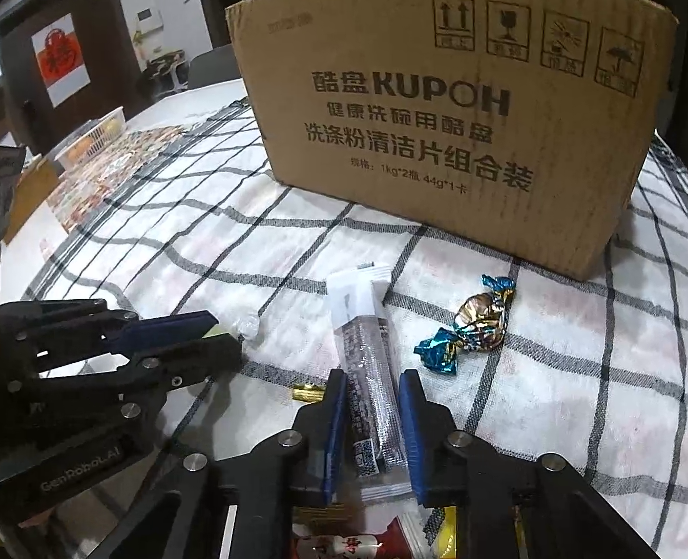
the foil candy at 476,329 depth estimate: 12.2 centimetres
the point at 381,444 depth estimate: 10.0 centimetres
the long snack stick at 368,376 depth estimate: 11.6 centimetres
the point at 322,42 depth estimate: 12.4 centimetres
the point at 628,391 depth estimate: 9.5 centimetres
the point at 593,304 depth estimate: 12.9 centimetres
